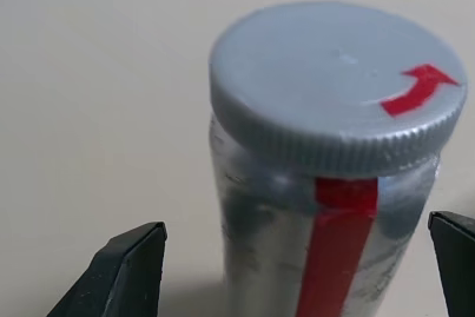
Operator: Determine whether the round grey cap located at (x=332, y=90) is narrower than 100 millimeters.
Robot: Yes
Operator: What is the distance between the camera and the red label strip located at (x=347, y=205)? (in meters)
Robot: The camera is 0.080 meters from the red label strip located at (x=347, y=205).
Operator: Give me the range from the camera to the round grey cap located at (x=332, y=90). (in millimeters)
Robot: Around 77 millimeters.
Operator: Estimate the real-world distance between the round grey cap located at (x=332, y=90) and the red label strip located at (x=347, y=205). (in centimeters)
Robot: Roughly 2.0 centimeters in a straight line.
